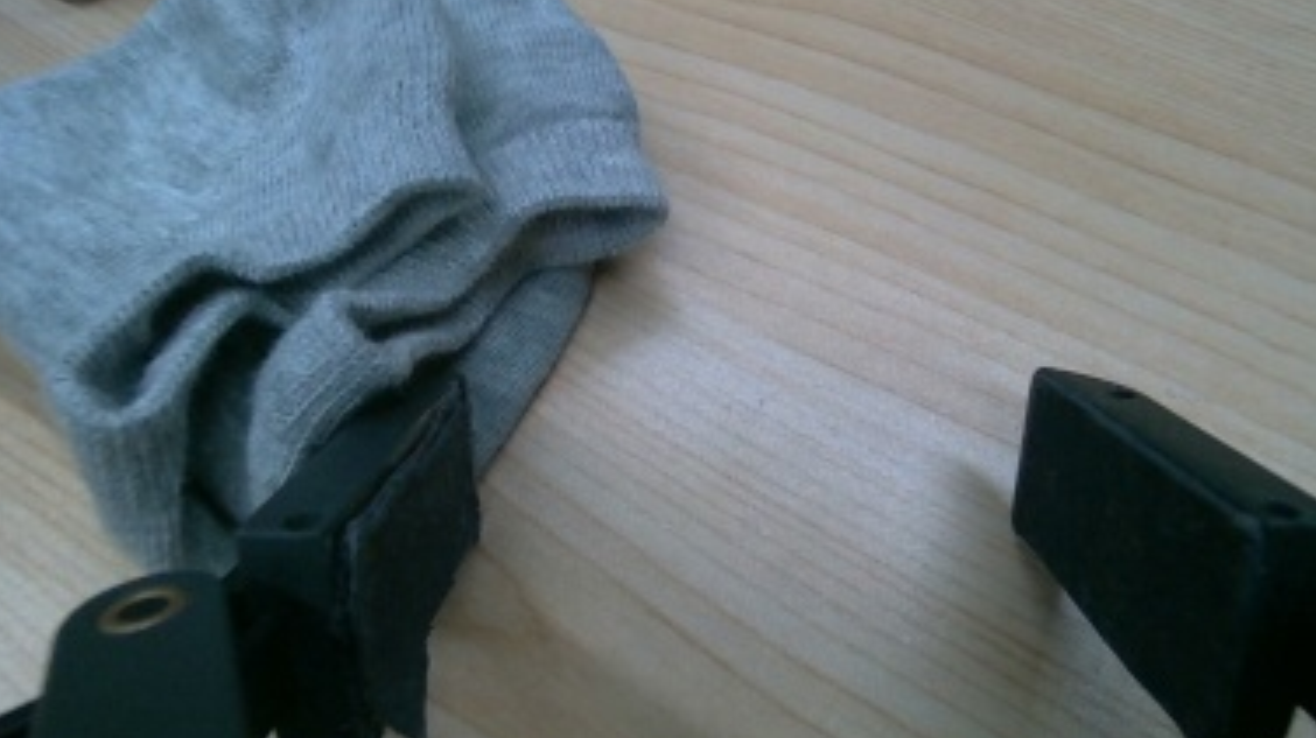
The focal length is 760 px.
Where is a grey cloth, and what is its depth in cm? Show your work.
Location: (302, 197)
Endpoints: (49, 393), (599, 39)
Size in the image = sqrt((599 - 49)**2 + (393 - 39)**2) = 654 px
Physical size ~ 8.2 cm
Depth = focal length * physical size / size in the image = 760 * 8.2 / 654 = 9.5 cm
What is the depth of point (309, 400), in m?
0.075
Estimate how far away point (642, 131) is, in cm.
13.9
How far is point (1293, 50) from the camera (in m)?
0.150
